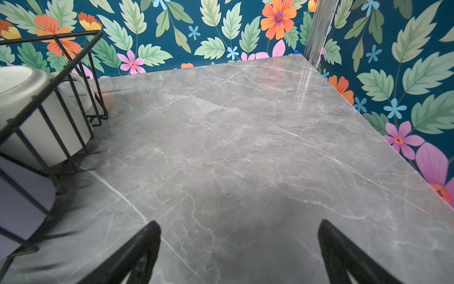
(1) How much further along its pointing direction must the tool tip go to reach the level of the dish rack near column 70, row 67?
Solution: about 0.107 m
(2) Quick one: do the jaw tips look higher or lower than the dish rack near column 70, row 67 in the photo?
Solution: lower
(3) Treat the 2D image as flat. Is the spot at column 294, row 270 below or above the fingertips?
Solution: below
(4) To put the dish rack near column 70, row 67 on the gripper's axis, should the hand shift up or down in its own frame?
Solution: up
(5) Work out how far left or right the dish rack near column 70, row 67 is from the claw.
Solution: left: 0.166 m
